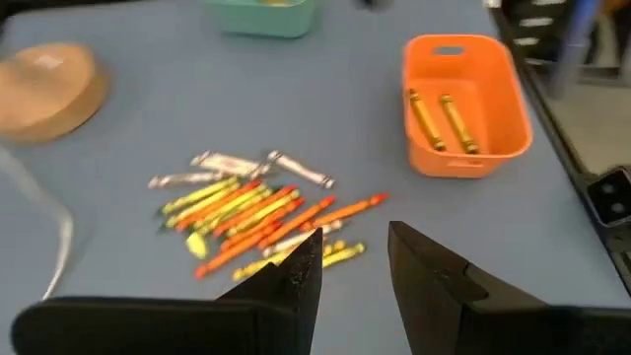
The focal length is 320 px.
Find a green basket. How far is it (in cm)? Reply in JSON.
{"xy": [242, 16], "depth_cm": 41.9}
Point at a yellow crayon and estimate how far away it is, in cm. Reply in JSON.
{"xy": [209, 190], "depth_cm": 33.3}
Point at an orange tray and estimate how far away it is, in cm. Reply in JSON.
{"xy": [456, 64], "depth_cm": 36.9}
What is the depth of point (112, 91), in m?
0.415
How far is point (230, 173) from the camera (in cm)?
34.3
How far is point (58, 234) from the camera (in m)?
0.325
